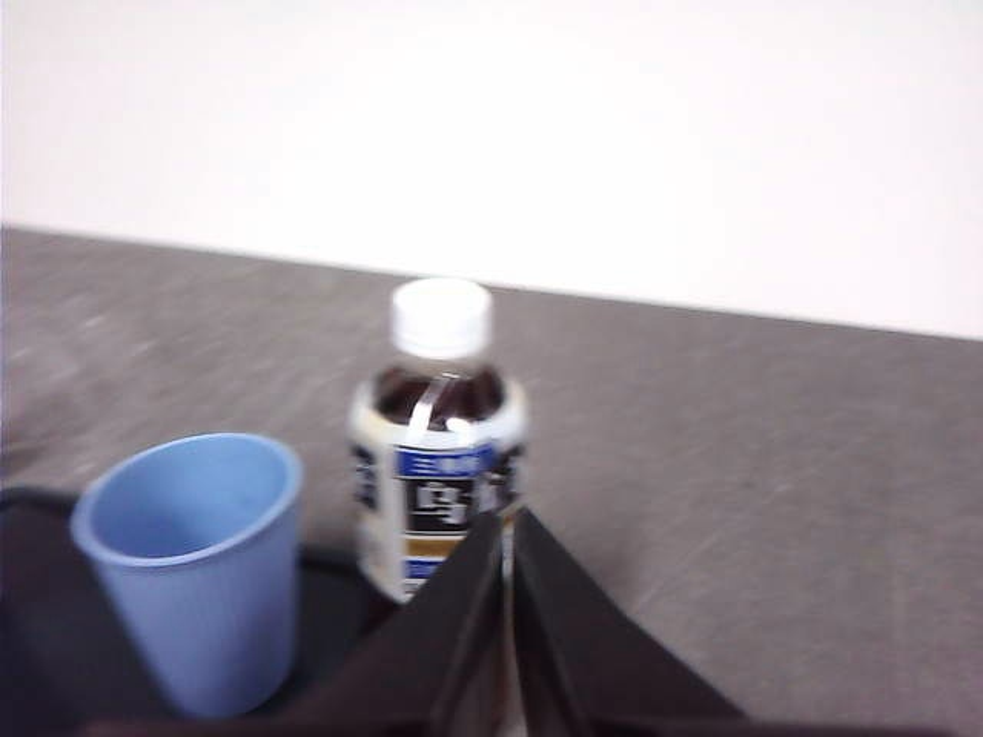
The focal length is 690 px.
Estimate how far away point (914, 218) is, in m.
0.644
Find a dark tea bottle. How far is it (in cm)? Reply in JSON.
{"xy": [438, 423], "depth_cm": 22.1}
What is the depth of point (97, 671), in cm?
32.8
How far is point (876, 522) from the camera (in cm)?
44.5
